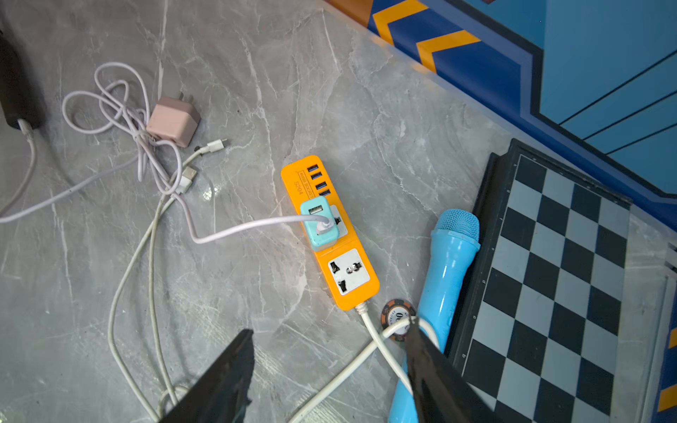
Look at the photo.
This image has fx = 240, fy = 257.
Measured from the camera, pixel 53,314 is 23.7 cm away.
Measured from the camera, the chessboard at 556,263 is 26.0 cm away.
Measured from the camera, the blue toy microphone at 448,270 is 24.8 cm away.
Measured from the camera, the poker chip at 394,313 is 26.3 cm away.
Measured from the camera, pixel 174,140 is 27.8 cm away.
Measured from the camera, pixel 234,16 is 35.7 cm away.
